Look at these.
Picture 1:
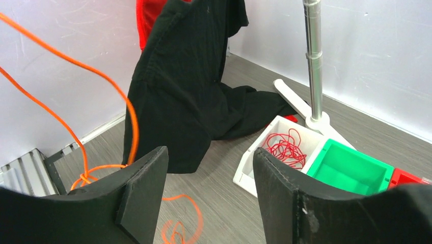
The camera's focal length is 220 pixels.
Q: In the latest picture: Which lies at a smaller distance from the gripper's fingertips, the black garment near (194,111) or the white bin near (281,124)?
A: the black garment
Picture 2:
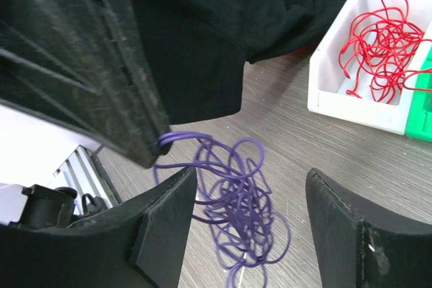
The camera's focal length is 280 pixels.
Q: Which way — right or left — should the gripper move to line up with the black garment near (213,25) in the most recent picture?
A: left
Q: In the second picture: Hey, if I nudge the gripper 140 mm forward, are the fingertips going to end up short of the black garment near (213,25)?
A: yes
